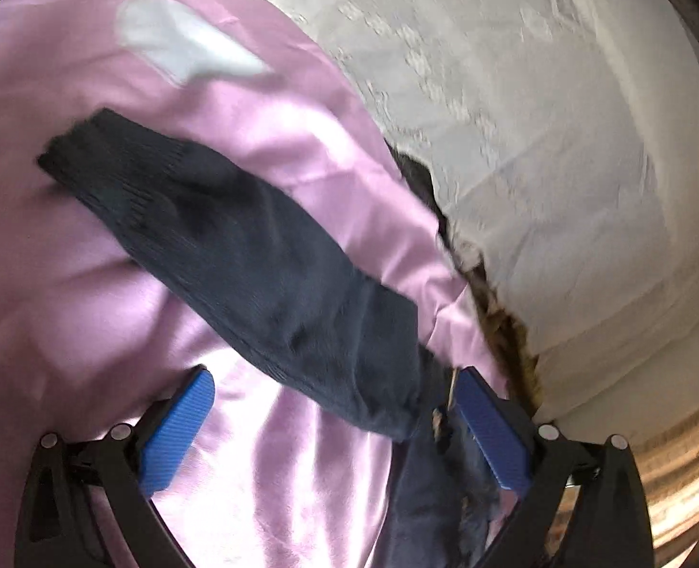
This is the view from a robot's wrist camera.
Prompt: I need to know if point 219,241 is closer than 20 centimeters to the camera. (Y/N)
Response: Y

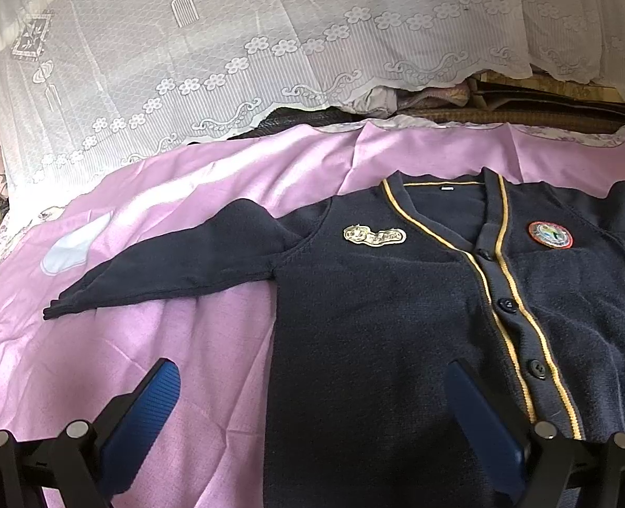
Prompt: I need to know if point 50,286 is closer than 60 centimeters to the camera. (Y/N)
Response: Y

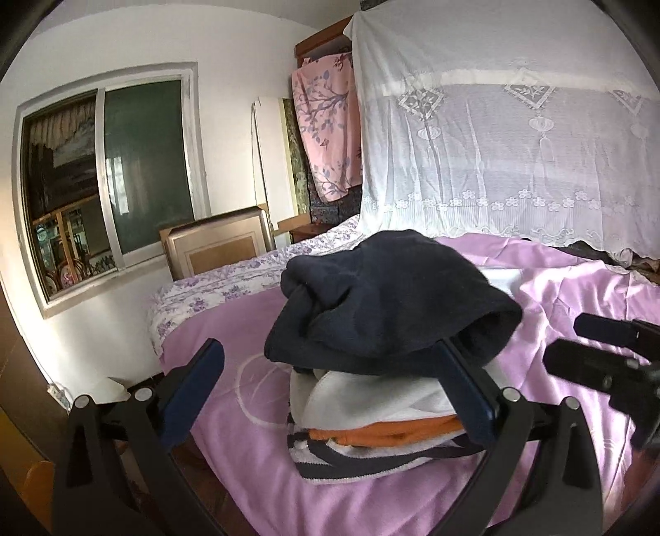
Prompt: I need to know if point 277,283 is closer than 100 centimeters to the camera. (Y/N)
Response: Y

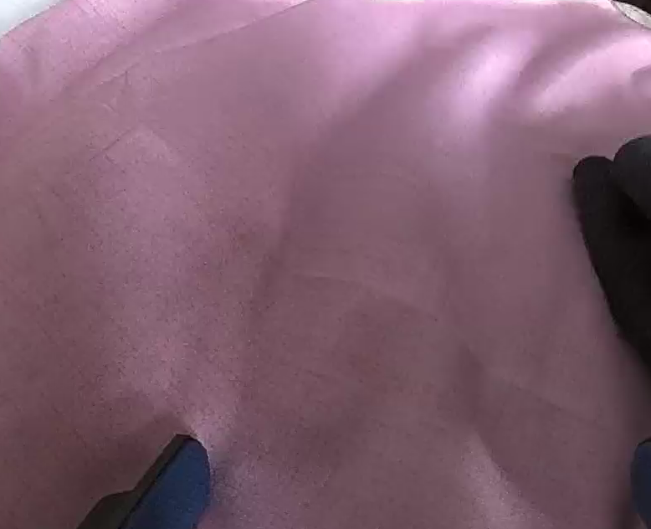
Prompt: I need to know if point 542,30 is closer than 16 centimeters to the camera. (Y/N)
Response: N

